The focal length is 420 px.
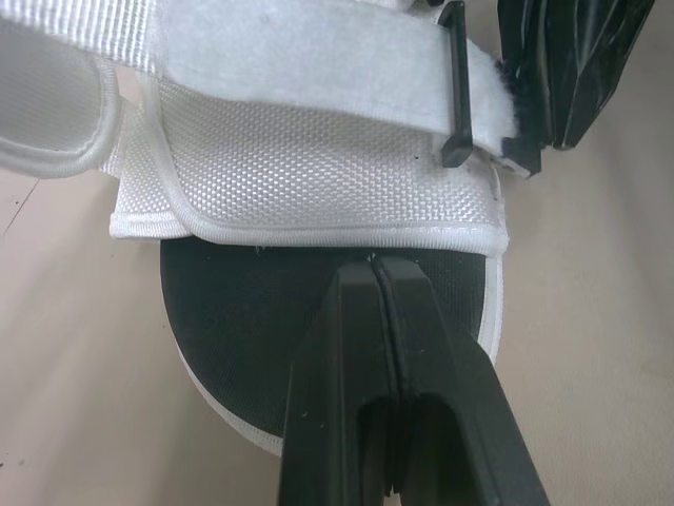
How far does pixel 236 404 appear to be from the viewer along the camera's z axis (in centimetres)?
9.8

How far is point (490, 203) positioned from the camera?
0.096 meters

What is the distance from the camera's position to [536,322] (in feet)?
0.340

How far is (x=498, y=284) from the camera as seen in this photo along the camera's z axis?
10.0cm

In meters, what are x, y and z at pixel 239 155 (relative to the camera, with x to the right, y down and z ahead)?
(-0.023, -0.023, 0.097)

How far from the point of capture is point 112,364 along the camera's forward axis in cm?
14.1

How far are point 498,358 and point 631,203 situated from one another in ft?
0.193

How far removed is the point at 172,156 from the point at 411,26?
2.57 inches

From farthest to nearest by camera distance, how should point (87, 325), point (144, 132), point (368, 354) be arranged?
point (87, 325)
point (144, 132)
point (368, 354)

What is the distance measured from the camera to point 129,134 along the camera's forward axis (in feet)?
0.393

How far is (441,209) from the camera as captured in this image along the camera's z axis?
93 millimetres

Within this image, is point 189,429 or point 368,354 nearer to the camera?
point 368,354

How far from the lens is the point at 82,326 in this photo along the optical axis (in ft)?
0.509

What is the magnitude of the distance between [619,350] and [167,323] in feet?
0.437

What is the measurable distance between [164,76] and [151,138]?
5.0cm

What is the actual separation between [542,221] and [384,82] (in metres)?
0.070

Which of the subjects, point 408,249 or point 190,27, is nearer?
point 190,27

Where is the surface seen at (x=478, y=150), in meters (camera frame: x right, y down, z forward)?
(0.031, -0.023, 0.092)

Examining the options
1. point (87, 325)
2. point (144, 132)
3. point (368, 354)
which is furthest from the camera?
point (87, 325)

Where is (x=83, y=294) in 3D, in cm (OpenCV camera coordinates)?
(-10.1, 1.7, 16.4)

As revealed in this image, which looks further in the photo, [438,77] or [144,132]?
[144,132]

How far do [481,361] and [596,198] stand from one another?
0.084 m

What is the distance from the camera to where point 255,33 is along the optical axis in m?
0.067
